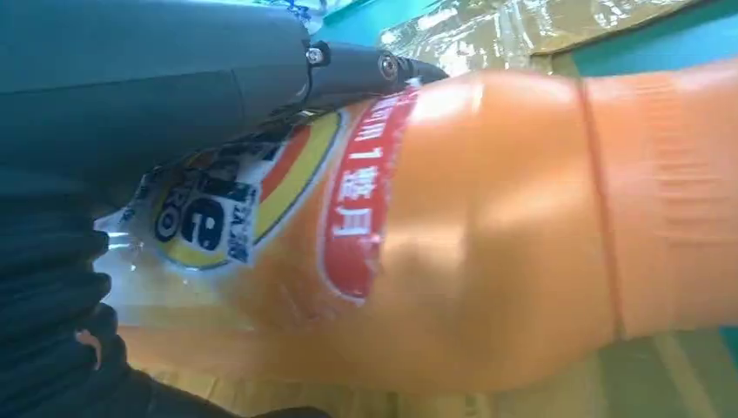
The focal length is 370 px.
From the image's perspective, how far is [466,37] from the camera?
0.302 meters

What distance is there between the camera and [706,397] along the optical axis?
7.4cm

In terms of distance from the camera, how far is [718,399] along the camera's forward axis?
73 mm

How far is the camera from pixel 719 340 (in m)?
0.080

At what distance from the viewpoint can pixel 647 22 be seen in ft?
0.648

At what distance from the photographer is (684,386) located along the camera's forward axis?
0.253 ft

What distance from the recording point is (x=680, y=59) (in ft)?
0.535

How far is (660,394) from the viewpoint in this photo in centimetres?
7.8
